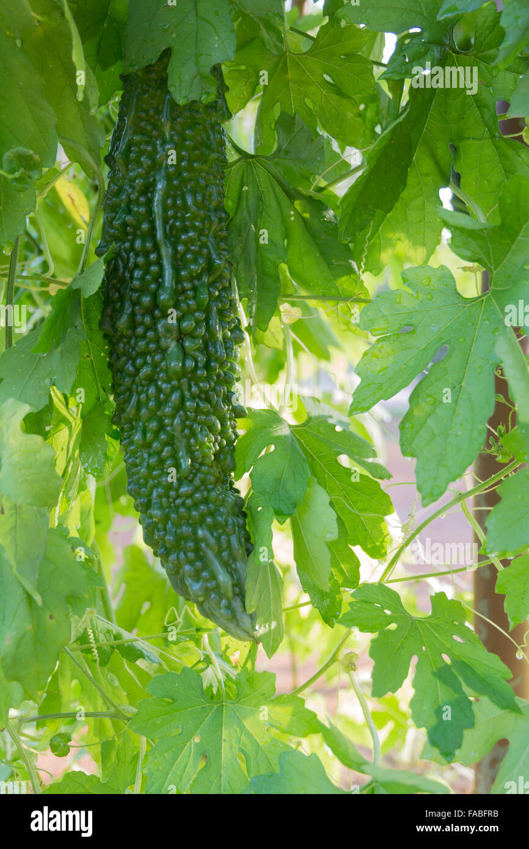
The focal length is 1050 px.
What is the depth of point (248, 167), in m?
0.50
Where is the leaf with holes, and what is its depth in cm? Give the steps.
Pixel: (215, 732)
Endpoints: (133, 730), (315, 715)
Apparent size = √((315 - 133)² + (730 - 715)²) = 183 px
Actual size ≈ 8.0 cm
Distance = focal length × actual size / apparent size = 1050 × 8.0 / 183 = 45.9 cm
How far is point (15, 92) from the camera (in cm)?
42.9
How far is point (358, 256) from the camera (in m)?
0.50
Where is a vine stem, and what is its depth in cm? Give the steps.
Pixel: (441, 511)
Endpoints: (380, 577), (516, 460)
Apparent size = √((516 - 380)² + (577 - 460)²) = 179 px
Actual size ≈ 8.2 cm
Distance = focal length × actual size / apparent size = 1050 × 8.2 / 179 = 48.1 cm
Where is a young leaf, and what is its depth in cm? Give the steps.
Pixel: (446, 381)
Endpoints: (427, 265), (441, 495)
Apparent size = √((441 - 427)² + (495 - 265)²) = 230 px
Actual size ≈ 8.8 cm
Distance = focal length × actual size / apparent size = 1050 × 8.8 / 230 = 40.2 cm
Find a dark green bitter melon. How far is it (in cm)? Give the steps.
Pixel: (178, 341)
Endpoints: (152, 65), (207, 616)
Apparent size = √((207 - 152)² + (616 - 65)²) = 554 px
Actual size ≈ 24.2 cm
Distance = focal length × actual size / apparent size = 1050 × 24.2 / 554 = 45.9 cm
